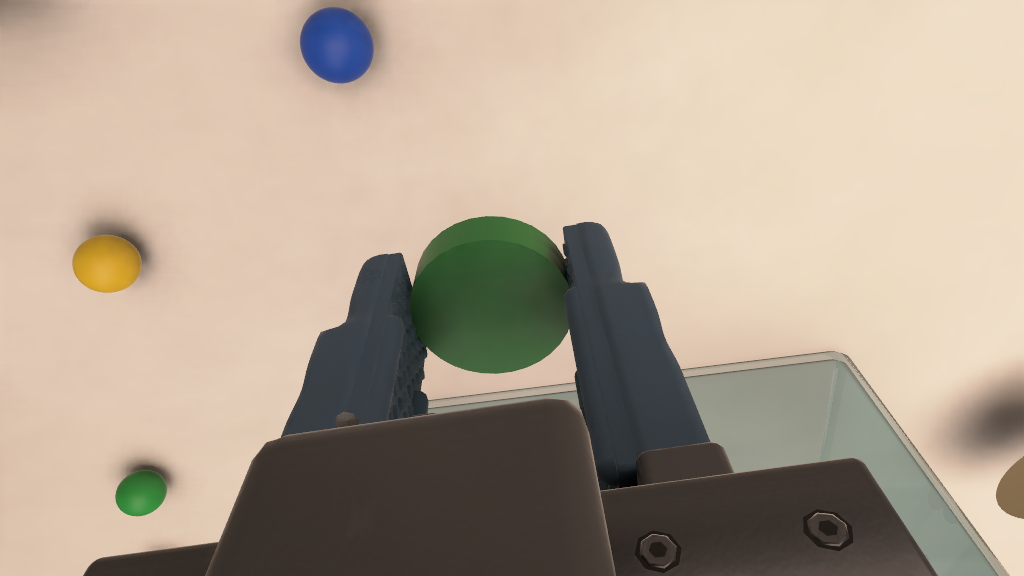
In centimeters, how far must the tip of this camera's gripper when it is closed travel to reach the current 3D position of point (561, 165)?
11.9

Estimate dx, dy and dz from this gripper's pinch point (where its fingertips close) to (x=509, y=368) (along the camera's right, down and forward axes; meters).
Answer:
(0.005, 0.022, 0.001)

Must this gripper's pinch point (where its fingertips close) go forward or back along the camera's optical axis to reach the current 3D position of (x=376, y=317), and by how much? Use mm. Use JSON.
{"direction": "back", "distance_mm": 29}

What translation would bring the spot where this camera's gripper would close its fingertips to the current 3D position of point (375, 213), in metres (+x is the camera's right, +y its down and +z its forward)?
(-0.056, -0.033, 0.115)

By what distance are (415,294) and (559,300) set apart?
1.37 inches

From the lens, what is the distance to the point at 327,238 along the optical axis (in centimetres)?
28.0

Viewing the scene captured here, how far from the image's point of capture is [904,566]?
2.34 inches

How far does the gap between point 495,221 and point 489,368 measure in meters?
0.04

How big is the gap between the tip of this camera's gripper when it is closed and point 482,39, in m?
0.12

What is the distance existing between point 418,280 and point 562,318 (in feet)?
0.12

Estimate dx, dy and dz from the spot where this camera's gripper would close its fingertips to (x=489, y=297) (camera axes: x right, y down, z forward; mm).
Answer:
(0, 3, -11)

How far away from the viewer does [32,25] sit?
0.23 m

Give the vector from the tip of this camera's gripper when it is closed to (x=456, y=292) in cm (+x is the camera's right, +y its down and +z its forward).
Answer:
(-0.8, 0.2, -1.2)

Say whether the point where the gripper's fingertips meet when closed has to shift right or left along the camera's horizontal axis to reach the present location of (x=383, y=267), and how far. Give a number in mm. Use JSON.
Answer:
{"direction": "left", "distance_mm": 25}

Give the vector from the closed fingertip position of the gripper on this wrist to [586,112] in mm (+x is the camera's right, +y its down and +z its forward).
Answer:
(36, -71, 91)

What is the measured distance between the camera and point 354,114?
0.25 meters

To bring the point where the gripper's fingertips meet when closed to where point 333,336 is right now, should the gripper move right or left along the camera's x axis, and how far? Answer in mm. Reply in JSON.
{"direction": "left", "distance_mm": 31}

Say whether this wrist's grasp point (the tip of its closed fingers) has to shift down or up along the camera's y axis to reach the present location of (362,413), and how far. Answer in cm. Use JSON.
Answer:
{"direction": "down", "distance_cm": 2.3}

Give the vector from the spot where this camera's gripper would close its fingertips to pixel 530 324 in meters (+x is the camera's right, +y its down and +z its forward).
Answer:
(0.010, 0.010, -0.007)

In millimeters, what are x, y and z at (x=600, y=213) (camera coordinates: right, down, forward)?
(40, -34, 275)
